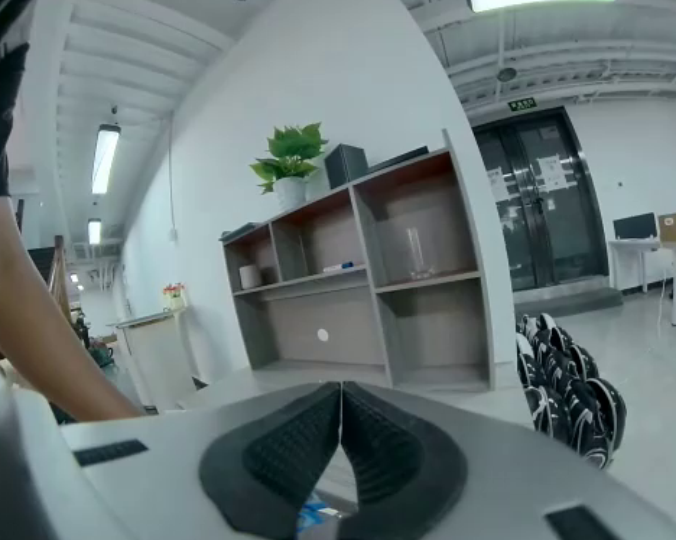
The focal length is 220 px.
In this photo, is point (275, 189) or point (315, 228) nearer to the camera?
point (275, 189)

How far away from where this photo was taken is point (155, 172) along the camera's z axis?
5.925 feet

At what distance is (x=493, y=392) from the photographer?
38.5 cm

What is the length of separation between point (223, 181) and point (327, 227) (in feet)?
2.457

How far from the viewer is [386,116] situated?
0.587 m

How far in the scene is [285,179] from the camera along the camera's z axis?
632mm

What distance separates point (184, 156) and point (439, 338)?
77.69 inches

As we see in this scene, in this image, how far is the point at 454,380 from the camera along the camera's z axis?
48.4 centimetres

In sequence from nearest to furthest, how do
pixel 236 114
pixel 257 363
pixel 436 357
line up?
pixel 436 357 < pixel 257 363 < pixel 236 114

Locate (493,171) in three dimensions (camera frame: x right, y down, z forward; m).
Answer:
(2.144, -1.396, 2.492)

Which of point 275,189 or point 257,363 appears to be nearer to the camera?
point 275,189

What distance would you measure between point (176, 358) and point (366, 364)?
3.735 ft

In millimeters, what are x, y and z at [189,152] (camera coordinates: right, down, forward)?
(-1071, -854, 1304)

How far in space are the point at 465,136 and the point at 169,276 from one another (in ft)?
7.294

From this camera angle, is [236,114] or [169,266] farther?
[169,266]

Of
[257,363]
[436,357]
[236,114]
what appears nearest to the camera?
[436,357]

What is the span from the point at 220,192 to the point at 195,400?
1.013 m

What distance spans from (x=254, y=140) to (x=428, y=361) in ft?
3.761

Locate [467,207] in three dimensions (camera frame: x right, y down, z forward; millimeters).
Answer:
(268, -133, 404)

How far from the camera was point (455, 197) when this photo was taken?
1.691 feet

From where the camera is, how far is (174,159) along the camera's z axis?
1.486m

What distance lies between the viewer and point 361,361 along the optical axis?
0.725 meters

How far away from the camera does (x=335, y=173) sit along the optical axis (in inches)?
22.53
